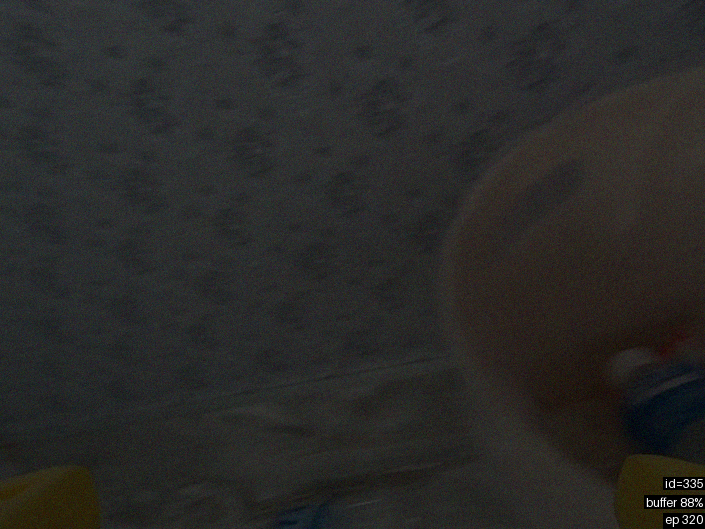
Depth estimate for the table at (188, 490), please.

About 58.3 cm

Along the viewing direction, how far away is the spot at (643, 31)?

About 36.5 cm

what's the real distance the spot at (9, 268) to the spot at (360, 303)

About 37.8 cm

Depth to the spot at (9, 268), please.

About 56.0 cm

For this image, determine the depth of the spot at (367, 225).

About 49.2 cm

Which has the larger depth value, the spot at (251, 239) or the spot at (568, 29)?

The spot at (251, 239)

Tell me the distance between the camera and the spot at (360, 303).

About 56.1 cm

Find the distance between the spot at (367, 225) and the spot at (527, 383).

About 20.8 cm

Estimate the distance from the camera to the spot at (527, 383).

About 35.6 cm

